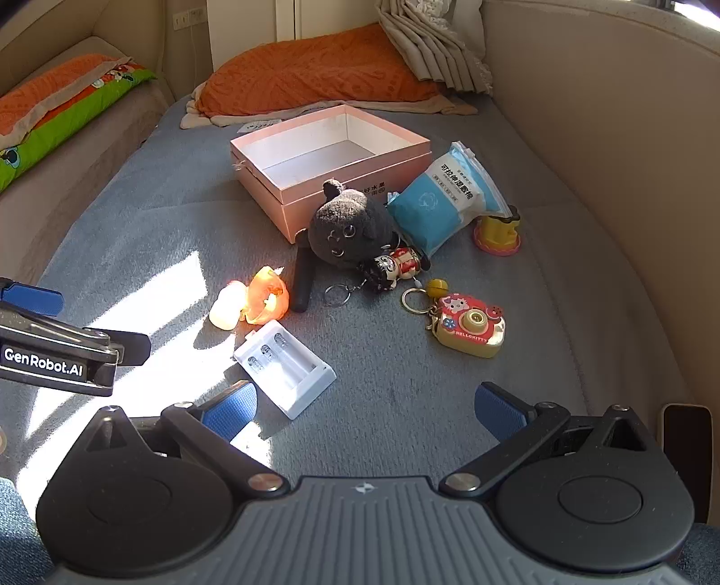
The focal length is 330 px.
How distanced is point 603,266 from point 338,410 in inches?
12.45

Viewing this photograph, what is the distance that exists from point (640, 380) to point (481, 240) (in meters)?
0.214

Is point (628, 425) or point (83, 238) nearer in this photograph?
point (628, 425)

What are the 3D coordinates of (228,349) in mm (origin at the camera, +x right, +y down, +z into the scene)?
(-108, 35, 250)

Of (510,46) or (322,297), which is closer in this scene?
(322,297)

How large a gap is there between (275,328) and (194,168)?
377 millimetres

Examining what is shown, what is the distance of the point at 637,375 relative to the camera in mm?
222

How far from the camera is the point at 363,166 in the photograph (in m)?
0.335

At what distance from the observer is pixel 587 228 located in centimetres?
35.1

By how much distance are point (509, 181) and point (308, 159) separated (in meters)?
0.291

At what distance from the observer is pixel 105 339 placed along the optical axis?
11.6cm

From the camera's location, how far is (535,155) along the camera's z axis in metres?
0.484

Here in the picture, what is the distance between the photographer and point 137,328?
25.6 centimetres

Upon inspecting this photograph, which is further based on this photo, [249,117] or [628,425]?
[249,117]

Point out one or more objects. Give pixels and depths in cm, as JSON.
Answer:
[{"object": "doll keychain", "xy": [396, 267], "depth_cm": 28.7}, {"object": "padded wall", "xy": [607, 134], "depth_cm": 35.3}, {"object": "blue cotton pack", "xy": [445, 198], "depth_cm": 31.2}, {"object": "black stick", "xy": [302, 283], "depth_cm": 28.8}, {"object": "orange pillow", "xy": [314, 72], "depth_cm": 63.7}, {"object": "white battery charger", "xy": [283, 365], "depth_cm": 24.0}]

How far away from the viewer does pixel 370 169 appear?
13.48 inches

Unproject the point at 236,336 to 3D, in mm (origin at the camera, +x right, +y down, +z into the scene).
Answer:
(-105, 25, 260)

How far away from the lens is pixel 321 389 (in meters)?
0.228
